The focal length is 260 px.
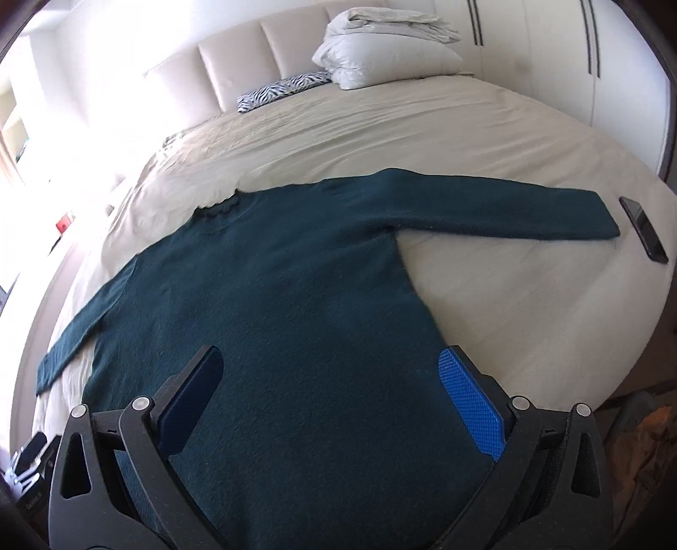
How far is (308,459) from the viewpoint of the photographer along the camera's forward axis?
0.15m

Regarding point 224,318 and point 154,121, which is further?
point 154,121

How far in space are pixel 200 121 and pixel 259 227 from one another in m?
1.74

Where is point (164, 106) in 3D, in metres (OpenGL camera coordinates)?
(-1.254, 1.204, -1.318)

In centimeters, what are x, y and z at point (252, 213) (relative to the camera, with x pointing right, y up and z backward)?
(-13.8, 9.5, -40.8)

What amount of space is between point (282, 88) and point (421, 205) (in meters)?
1.47

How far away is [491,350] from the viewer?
183mm

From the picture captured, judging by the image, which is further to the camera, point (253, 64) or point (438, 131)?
point (253, 64)

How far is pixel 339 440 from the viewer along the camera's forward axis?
16.1 centimetres

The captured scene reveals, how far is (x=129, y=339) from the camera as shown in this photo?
0.892 feet

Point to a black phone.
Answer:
(643, 230)

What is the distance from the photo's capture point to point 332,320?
24.0cm

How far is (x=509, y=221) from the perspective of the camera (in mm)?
261

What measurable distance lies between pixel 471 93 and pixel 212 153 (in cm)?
99.1

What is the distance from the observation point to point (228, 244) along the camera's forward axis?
36.0cm

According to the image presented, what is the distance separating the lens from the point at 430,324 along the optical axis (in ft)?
0.70

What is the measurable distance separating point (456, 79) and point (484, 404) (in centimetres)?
137.9

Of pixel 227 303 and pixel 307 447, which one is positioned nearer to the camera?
pixel 307 447
